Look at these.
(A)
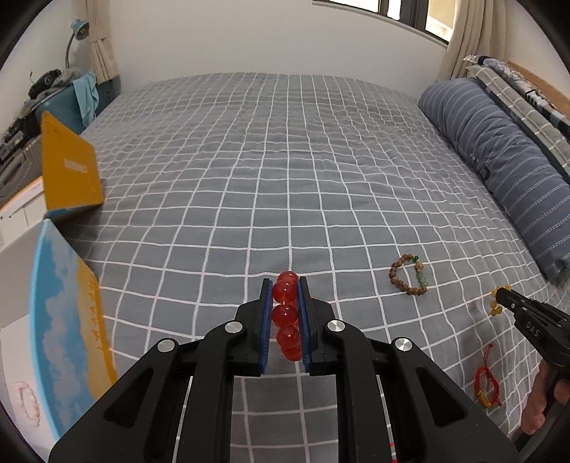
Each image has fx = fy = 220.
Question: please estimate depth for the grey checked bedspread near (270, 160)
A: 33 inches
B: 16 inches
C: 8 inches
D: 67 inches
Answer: B

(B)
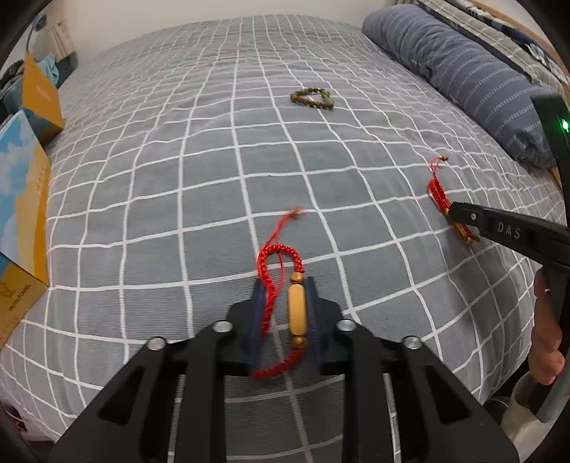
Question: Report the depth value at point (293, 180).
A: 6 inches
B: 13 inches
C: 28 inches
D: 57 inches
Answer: A

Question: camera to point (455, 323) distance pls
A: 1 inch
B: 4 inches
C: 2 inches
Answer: B

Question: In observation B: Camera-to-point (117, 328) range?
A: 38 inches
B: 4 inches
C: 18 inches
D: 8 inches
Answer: B

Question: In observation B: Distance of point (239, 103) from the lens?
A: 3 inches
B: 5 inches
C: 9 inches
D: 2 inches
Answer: C

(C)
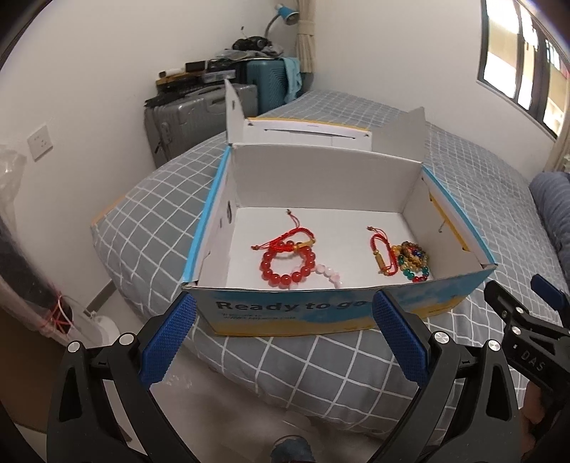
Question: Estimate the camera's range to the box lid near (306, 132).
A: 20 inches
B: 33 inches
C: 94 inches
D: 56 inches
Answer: A

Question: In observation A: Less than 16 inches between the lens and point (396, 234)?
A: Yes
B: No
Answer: A

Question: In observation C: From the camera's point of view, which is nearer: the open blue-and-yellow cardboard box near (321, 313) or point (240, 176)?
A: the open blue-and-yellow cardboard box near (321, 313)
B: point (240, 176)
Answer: A

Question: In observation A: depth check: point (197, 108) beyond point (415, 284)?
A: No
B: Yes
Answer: B

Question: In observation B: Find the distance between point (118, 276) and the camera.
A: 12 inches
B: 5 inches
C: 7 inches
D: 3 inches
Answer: B

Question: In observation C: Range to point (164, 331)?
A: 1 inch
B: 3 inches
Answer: B

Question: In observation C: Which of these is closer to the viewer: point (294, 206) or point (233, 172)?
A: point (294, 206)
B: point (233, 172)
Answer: B

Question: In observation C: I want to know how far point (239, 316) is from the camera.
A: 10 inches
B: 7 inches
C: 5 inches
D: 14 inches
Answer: B

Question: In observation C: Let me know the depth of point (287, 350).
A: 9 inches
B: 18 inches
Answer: A

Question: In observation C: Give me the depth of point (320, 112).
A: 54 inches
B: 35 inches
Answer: B

